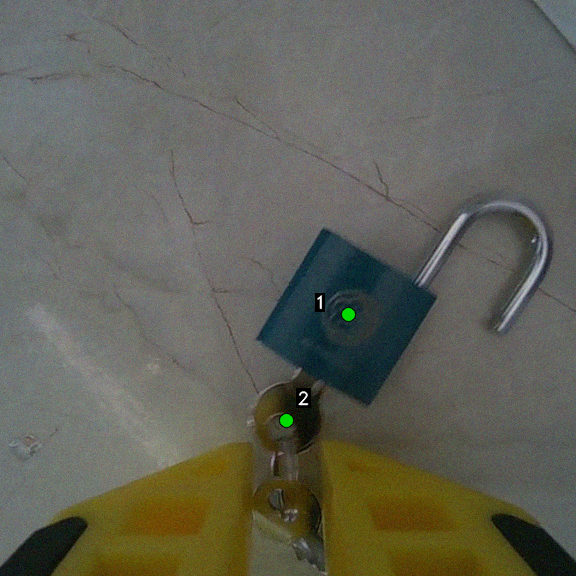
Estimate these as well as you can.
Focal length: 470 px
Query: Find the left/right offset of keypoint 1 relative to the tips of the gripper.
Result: 11 millimeters to the right
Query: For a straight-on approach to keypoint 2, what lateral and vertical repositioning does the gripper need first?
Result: 0 millimeters to the left / 9 millimeters up
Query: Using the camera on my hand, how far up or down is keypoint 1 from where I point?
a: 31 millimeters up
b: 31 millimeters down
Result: a
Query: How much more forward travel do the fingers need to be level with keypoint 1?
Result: 7 millimeters
